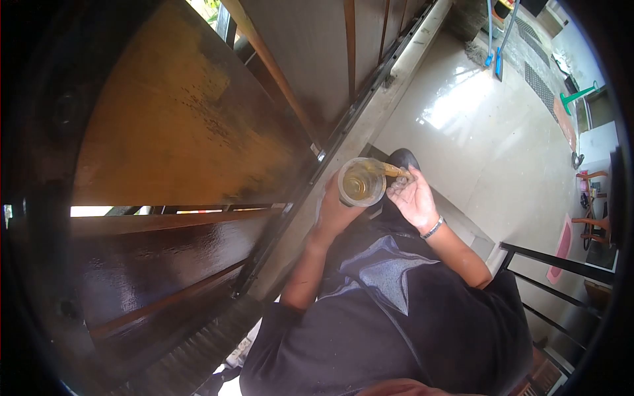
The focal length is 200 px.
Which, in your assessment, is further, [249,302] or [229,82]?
[249,302]

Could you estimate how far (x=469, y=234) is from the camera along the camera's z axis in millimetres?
1110

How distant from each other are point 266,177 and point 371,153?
0.812 metres

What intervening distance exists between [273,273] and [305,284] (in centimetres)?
33.6

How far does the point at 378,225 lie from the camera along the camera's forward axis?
548mm

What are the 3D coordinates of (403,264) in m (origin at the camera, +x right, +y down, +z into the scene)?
(0.147, 0.110, 0.299)

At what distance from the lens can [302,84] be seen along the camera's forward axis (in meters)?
0.476

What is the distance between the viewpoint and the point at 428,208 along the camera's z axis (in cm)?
35.3

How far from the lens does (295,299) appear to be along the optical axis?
1.347 feet

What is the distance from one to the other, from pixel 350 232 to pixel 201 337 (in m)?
0.534

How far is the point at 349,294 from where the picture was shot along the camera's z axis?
0.898 ft

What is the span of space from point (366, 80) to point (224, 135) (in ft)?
1.526

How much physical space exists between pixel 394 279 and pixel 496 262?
44.27 inches

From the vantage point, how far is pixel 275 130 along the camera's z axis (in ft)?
0.859

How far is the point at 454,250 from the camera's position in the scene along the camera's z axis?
332 mm

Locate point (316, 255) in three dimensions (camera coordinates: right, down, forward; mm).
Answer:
(4, 118, 401)

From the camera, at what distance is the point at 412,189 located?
40.2cm

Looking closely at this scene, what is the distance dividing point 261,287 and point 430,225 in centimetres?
63.3

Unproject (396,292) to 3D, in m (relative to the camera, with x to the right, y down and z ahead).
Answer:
(0.116, 0.134, 0.248)
